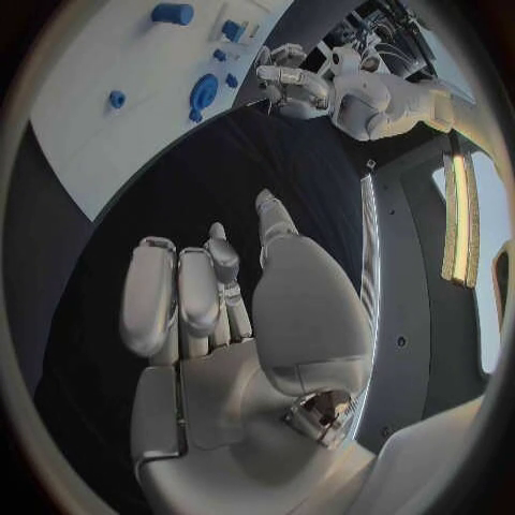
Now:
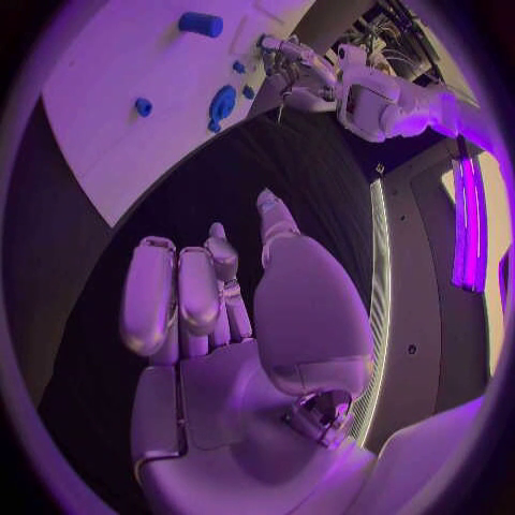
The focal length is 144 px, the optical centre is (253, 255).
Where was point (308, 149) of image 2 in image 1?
[298, 142]
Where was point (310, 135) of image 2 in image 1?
[301, 129]
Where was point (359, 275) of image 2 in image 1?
[350, 270]
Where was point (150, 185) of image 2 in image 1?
[130, 176]
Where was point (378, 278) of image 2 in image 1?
[367, 272]
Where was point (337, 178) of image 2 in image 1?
[327, 172]
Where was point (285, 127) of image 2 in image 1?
[275, 119]
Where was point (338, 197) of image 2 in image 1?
[328, 191]
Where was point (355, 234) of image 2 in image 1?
[345, 228]
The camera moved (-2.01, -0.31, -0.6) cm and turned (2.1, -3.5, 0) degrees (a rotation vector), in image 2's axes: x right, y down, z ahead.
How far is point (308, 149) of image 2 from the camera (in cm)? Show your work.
Match in image 1: (298, 142)
Lens distortion: too large to triangulate
Depth by eye ≈ 109.3 cm
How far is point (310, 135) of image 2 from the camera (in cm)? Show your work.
Match in image 1: (301, 129)
Lens distortion: too large to triangulate
Depth by eye ≈ 118.8 cm
